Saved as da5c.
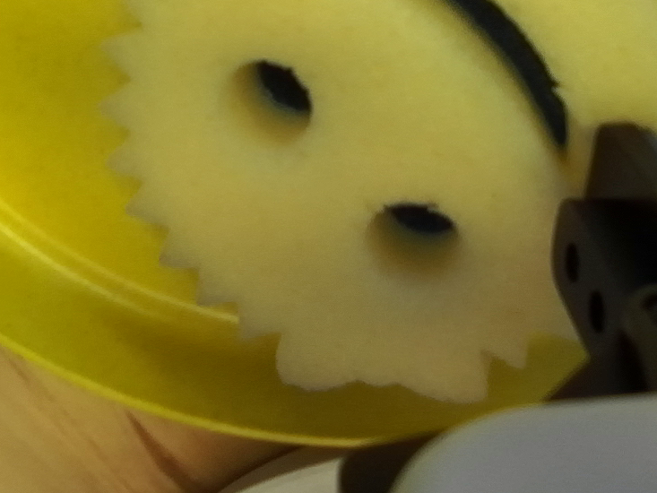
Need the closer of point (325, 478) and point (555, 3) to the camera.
Point (555, 3) is closer.
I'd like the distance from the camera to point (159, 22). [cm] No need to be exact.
The camera is 16 cm from point (159, 22).
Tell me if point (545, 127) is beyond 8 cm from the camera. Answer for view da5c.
Yes
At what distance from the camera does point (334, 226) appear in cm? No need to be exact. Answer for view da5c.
Roughly 17 cm from the viewpoint.
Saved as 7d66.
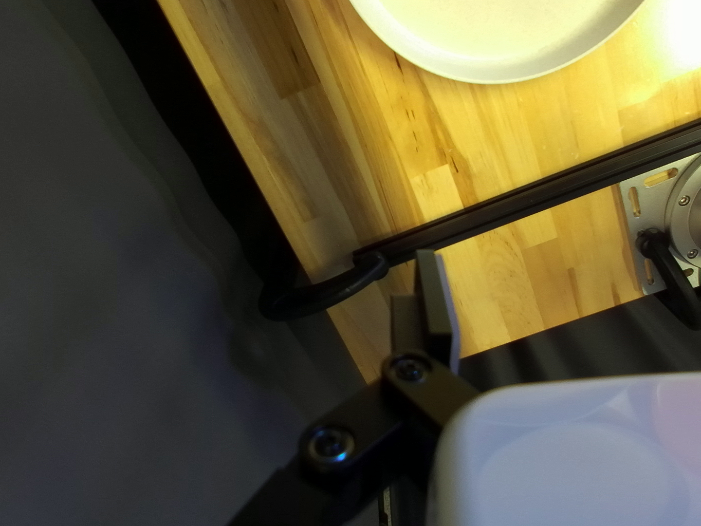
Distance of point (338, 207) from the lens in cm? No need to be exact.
45 cm, roughly.
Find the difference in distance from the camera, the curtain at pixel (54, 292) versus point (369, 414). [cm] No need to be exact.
Just about 24 cm.
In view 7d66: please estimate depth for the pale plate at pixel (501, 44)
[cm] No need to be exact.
That's 39 cm.
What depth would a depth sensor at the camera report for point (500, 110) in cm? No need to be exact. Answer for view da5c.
15 cm, roughly.
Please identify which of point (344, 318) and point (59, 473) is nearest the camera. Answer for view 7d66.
I'd say point (59, 473).
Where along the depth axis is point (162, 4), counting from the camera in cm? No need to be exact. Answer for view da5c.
Roughly 16 cm from the viewpoint.
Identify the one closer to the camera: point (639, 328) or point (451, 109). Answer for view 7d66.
Point (451, 109), by the look of it.
